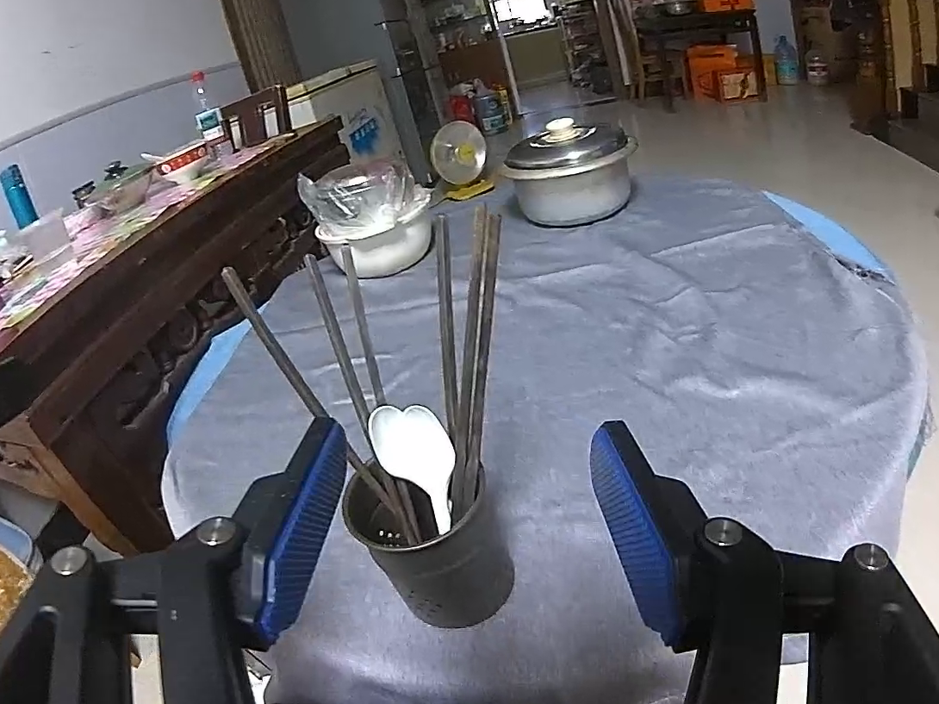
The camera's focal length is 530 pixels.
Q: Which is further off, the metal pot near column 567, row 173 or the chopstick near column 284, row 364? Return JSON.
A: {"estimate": "metal pot"}
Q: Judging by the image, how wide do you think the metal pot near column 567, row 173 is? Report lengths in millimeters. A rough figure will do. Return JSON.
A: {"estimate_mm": 191}
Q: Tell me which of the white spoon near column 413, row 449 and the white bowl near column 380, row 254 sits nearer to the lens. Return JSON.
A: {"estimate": "white spoon"}
